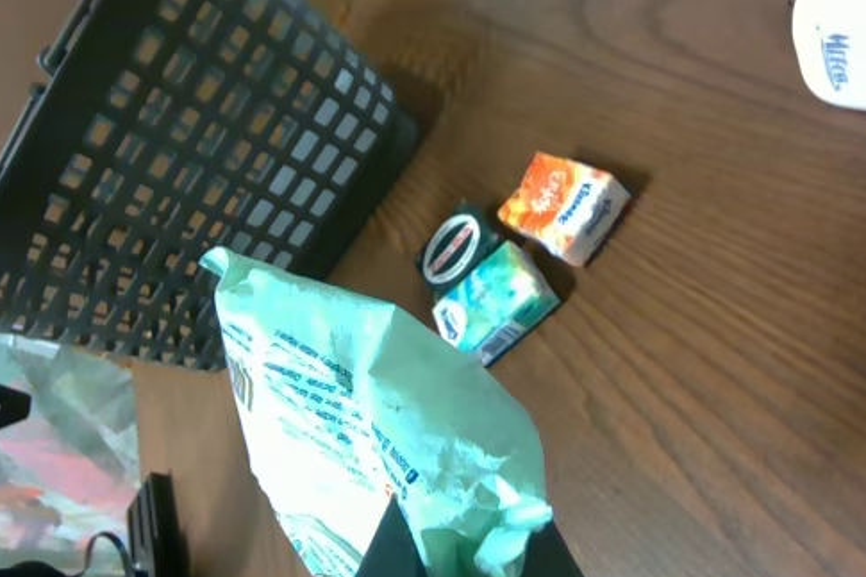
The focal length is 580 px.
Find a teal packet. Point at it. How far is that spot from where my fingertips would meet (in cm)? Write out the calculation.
Where the fingertips would meet: pixel (447, 528), depth ≈ 9.5 cm
Teal packet: pixel (495, 306), depth ≈ 36.0 cm
Forward = object depth - fingertip depth = 36.0 - 9.5 = 26.5 cm
Right of the fingertips ≈ 2.9 cm
Down from the fingertips ≈ -4.0 cm
Total distance = sqrt(forward^2 + right^2 + down^2) = sqrt(26.5^2 + 2.9^2 + (-4.0)^2) = 27.0 cm
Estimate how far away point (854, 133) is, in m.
0.273
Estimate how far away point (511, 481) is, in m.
0.081
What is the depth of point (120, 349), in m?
0.526
